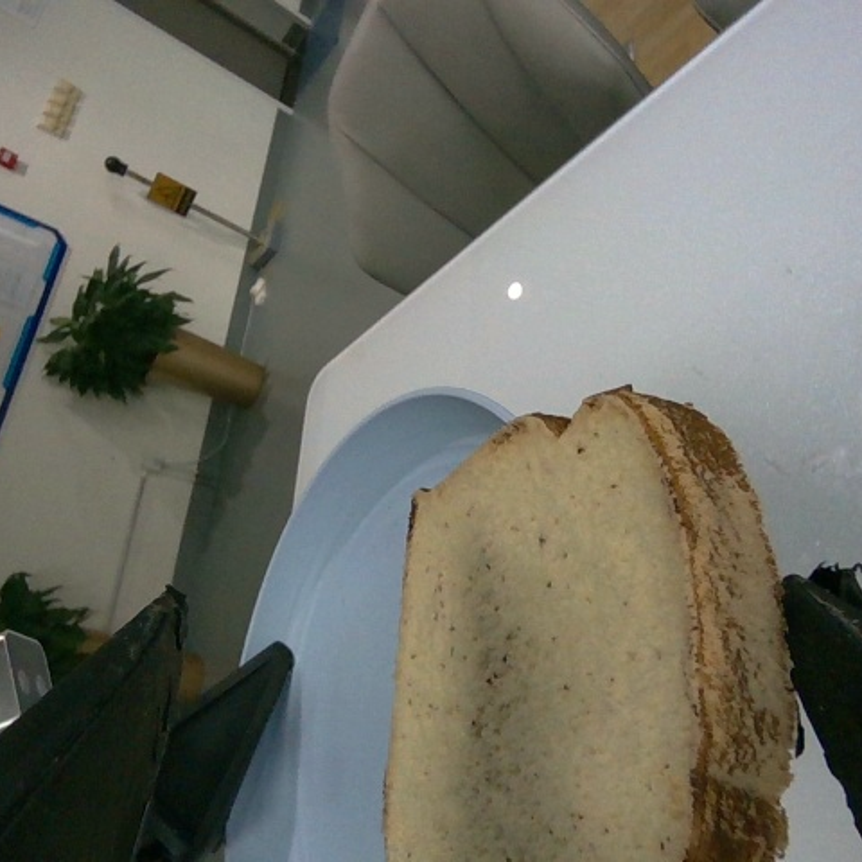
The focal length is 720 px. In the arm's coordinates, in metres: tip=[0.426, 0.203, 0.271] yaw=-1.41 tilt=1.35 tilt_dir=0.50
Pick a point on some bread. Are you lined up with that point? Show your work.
Bread: at (584, 647)
Spot straight below the gripper: (578, 641)
Error right in the picture ≈ 0.001 m
Error up in the picture ≈ -0.001 m
Picture right, in the arm's axes = (cos(yaw), sin(yaw)) = (cos(-1.41), sin(-1.41)) = (0.160, -0.987)
Picture up, in the arm's axes = (-sin(yaw), cos(yaw)) = (0.987, 0.160)
Move = error right × picture right + error up × picture up = 0.001 × (0.160, -0.987) + (-0.001) × (0.987, 0.160) = (-0.001, -0.001) m
New position = tip + move = (0.426, 0.203) + (-0.001, -0.001) = (0.425, 0.202) m
Length of the move = √((-0.001)² + (-0.001)²) = 0.001 m
Lined up (within 0.02 m)? 0.001 < 0.02, so yes
